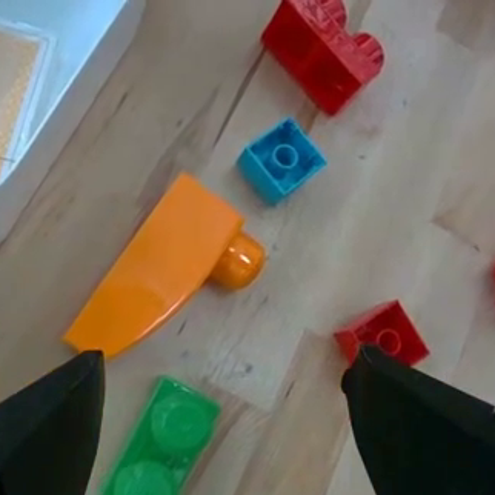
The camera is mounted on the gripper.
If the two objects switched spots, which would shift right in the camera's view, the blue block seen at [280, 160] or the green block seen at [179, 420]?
the green block
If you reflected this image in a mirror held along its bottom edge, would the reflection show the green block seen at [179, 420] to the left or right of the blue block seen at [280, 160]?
left
